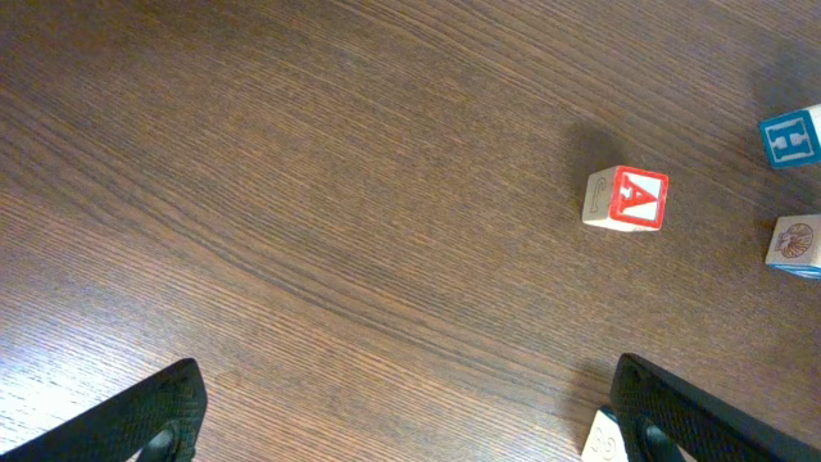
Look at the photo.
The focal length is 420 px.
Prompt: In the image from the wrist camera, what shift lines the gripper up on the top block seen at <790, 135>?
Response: right: 0.222 m; up: 0.017 m

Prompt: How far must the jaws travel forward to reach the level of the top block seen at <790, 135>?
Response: around 0.171 m

